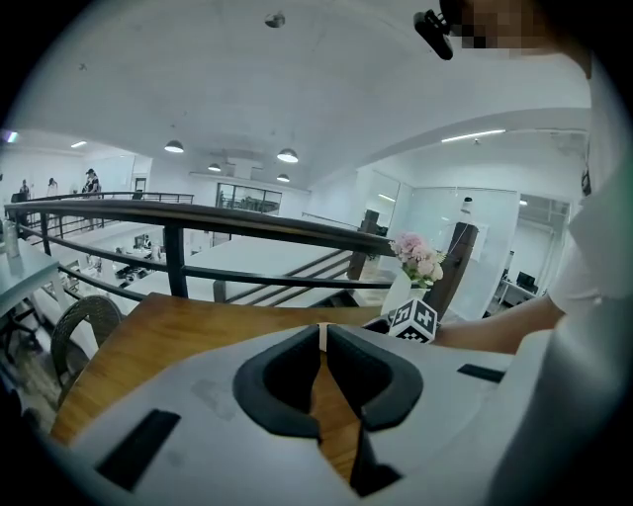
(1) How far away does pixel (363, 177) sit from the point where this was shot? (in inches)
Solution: Maybe 114.8 in.
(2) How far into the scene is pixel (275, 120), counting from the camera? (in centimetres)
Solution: 281.1 cm.
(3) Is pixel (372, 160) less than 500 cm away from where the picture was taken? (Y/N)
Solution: Y
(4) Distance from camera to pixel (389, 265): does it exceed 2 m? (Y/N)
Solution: Y
